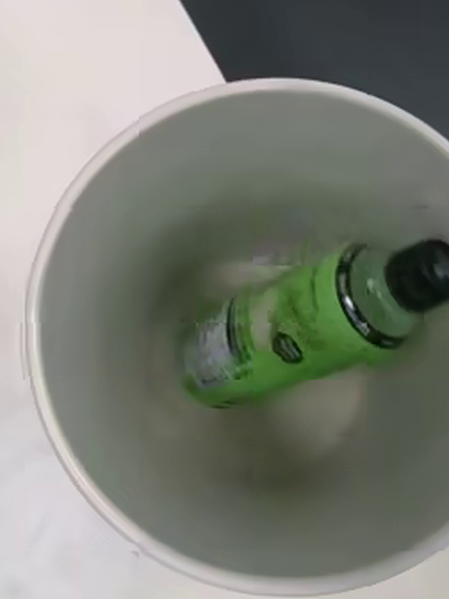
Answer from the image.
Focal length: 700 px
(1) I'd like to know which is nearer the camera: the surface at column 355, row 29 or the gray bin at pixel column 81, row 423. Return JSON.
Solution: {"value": "gray bin at pixel column 81, row 423"}
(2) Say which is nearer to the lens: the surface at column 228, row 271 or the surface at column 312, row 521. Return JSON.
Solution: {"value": "surface at column 312, row 521"}
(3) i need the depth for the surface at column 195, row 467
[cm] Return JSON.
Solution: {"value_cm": 43.6}
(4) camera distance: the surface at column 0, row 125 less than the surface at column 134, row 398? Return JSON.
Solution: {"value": false}
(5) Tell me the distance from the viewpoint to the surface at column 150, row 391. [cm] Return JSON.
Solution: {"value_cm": 48.6}
